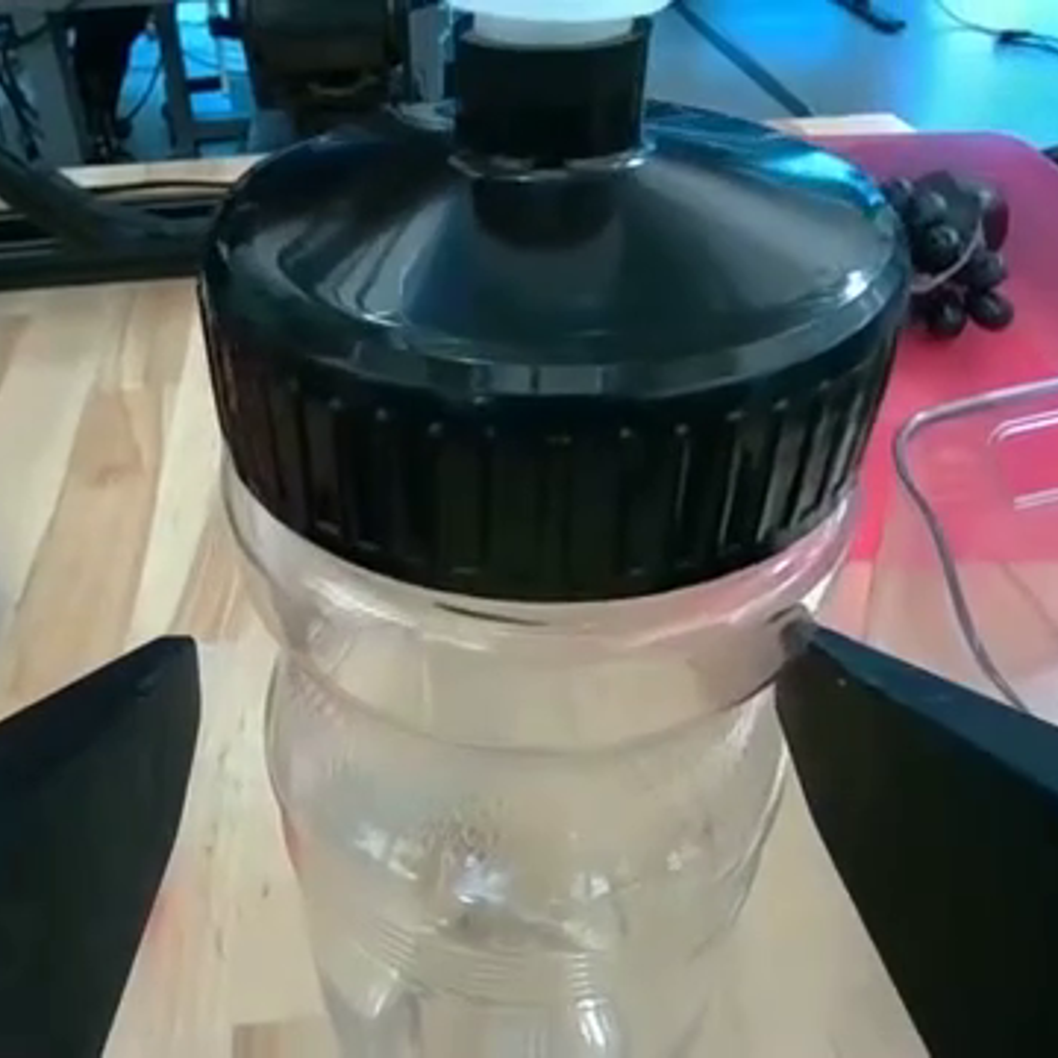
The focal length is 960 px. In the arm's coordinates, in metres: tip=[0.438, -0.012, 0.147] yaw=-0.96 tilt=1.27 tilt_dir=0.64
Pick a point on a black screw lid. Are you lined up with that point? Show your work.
Black screw lid: pixel (551, 295)
Going straight down, the gripper lands at: (512, 682)
Gap right in the picture ~ 0.003 m
Gap up in the picture ~ -0.002 m
Picture right, in the arm's axes = (cos(yaw), sin(yaw)) = (cos(-0.96), sin(-0.96)) = (0.574, -0.819)
Picture up, in the arm's axes = (-sin(yaw), cos(yaw)) = (0.819, 0.574)
Move = gap right * picture right + gap up * picture up = 0.003 * (0.574, -0.819) + (-0.002) * (0.819, 0.574) = (0.000, -0.004) m
Goal = tip + move = (0.438, -0.012) + (0.000, -0.004) = (0.438, -0.016) m
Distance to move = sqrt(0.000**2 + (-0.004)**2) = 0.004 m
Lined up (within 0.02 m)? 0.004 < 0.02, so yes
